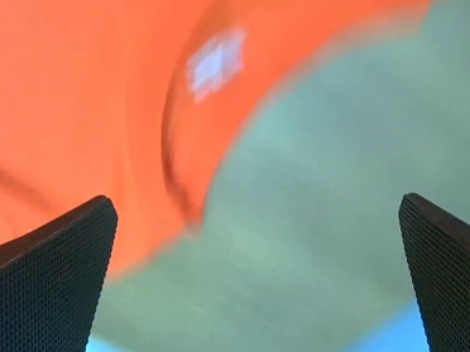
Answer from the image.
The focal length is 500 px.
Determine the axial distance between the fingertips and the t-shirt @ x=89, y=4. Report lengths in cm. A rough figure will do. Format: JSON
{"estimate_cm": 12}

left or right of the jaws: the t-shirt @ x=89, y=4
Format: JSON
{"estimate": "left"}

